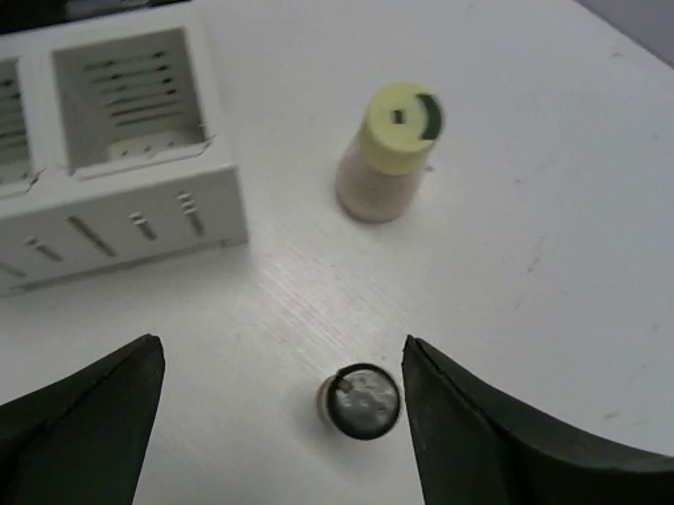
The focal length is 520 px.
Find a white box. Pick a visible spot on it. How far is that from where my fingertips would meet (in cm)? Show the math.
Where the fingertips would meet: at (281, 349), depth ≈ 14.9 cm
White box: at (59, 151), depth ≈ 27.2 cm
Ahead = object depth - fingertip depth = 27.2 - 14.9 = 12.3 cm
Right of the fingertips ≈ -12.2 cm
Down from the fingertips ≈ -9.0 cm
Distance = √(ahead² + right² + down²) = √(12.3² + (-12.2)² + (-9.0)²) = 19.5 cm
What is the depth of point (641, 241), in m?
0.419
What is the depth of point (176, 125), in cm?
38.3
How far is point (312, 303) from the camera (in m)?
0.395
